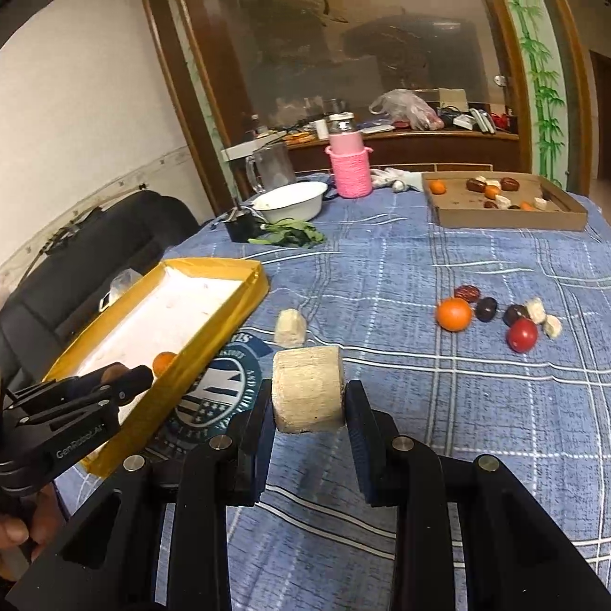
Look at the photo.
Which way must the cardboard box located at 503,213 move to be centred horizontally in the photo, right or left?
Left.
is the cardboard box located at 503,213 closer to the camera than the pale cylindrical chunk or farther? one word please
Farther.
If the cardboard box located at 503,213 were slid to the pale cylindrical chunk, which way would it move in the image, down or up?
Down.
